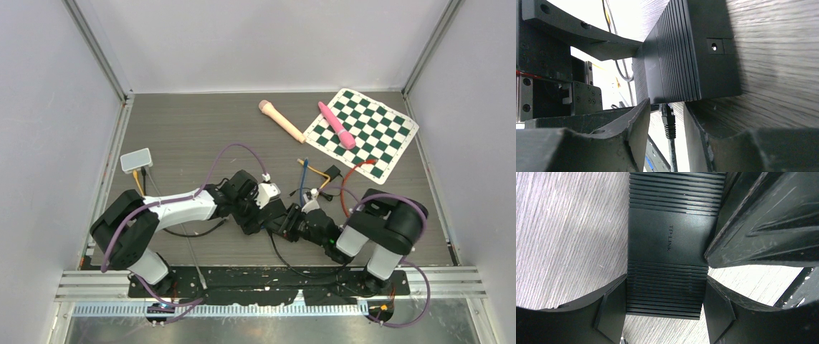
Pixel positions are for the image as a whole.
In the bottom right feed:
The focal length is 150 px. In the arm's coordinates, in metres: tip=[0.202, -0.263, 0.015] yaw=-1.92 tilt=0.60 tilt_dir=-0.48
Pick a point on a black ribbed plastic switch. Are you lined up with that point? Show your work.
Black ribbed plastic switch: pixel (668, 243)
Where the gripper would land if lowered straight down: (664, 277)
Error right in the image ≈ 0.000 m
Error up in the image ≈ 0.037 m
Image right, in the arm's axes = (cos(yaw), sin(yaw)) = (cos(-1.92), sin(-1.92)) = (-0.342, -0.940)
Image up, in the arm's axes = (-sin(yaw), cos(yaw)) = (0.940, -0.342)
Move = error right × image right + error up × image up = 0.000 × (-0.342, -0.940) + 0.037 × (0.940, -0.342) = (0.035, -0.013) m
Target = tip + move = (0.202, -0.263) + (0.035, -0.013) = (0.237, -0.276) m
Length of the move = √(0.035² + (-0.013)²) = 0.037 m
Lined up (within 0.02 m)? 0.037 ≥ 0.02, so no
